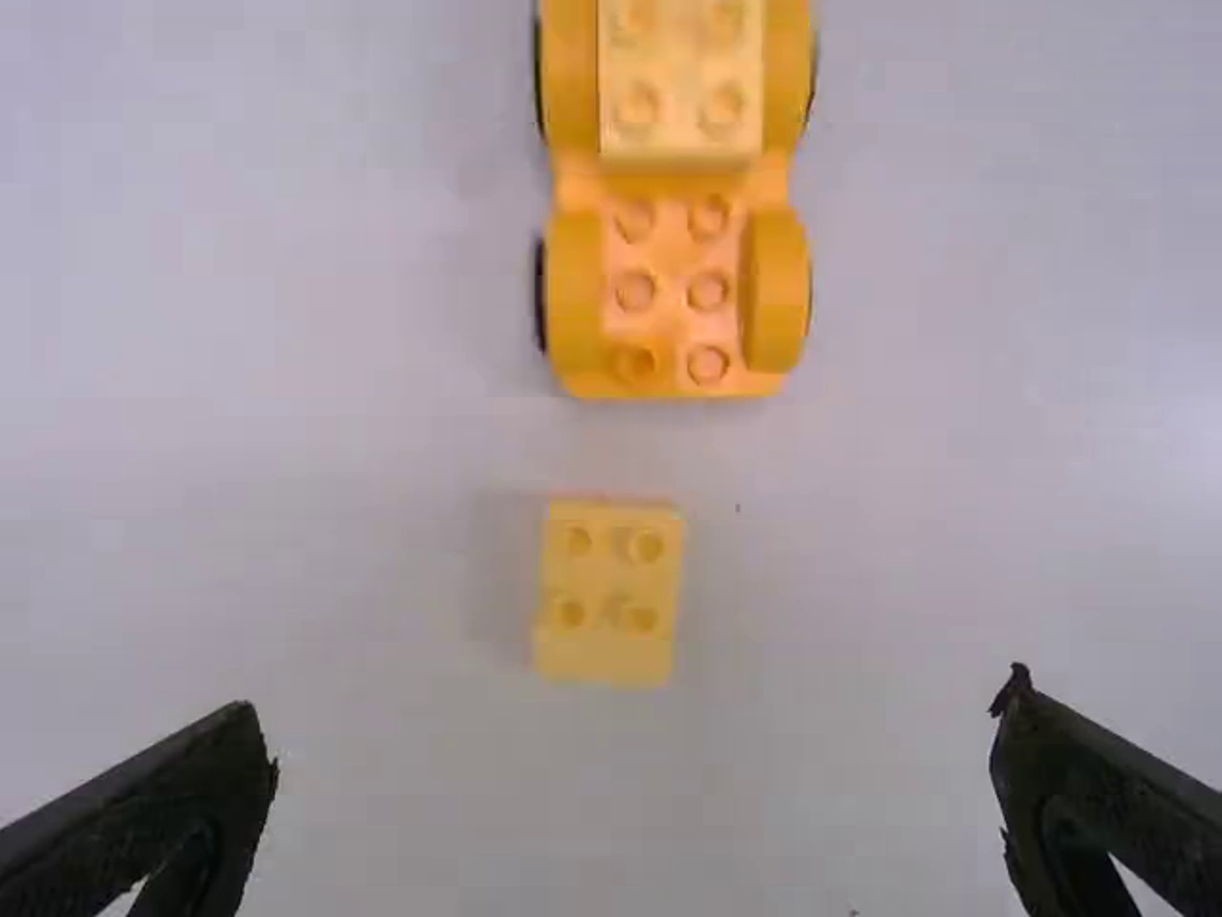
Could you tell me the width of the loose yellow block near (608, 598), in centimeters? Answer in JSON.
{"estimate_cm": 3}
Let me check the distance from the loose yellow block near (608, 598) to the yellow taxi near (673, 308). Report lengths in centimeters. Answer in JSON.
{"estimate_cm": 7}
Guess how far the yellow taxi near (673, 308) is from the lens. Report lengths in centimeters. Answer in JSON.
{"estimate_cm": 17}
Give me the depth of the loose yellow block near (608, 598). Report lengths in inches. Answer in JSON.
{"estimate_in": 7}
